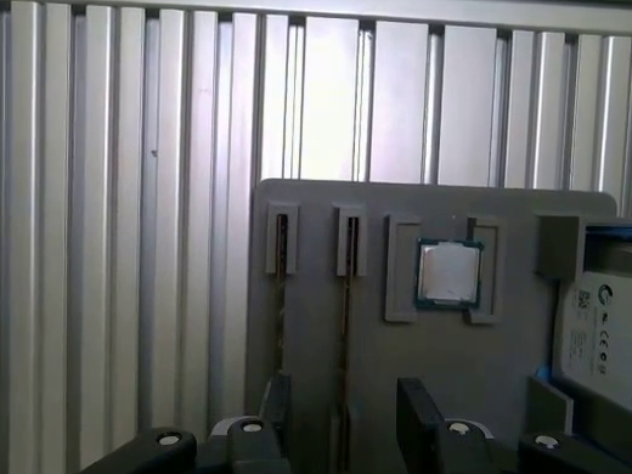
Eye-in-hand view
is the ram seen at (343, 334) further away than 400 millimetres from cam no
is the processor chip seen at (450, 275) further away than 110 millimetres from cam yes
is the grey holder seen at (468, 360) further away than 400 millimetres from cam no
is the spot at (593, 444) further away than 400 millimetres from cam no
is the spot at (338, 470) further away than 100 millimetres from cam yes
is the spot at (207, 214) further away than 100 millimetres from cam yes
